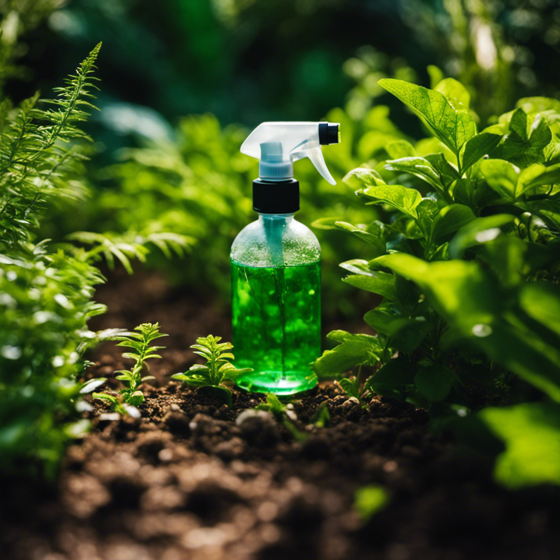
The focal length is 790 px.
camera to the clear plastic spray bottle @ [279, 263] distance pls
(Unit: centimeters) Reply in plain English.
The clear plastic spray bottle @ [279, 263] sits 61 cm from the camera.
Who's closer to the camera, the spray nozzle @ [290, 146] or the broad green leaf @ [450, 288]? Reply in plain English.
In the comparison between the spray nozzle @ [290, 146] and the broad green leaf @ [450, 288], the closer to the camera is the broad green leaf.
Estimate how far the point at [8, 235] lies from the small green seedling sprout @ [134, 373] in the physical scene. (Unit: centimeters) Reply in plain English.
The distance separating the small green seedling sprout @ [134, 373] and the point at [8, 235] is roughly 13 cm.
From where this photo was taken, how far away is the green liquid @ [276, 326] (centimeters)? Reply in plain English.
The camera is separated from the green liquid @ [276, 326] by 62 cm.
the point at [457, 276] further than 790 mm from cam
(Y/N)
N
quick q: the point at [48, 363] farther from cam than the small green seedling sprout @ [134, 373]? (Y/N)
N
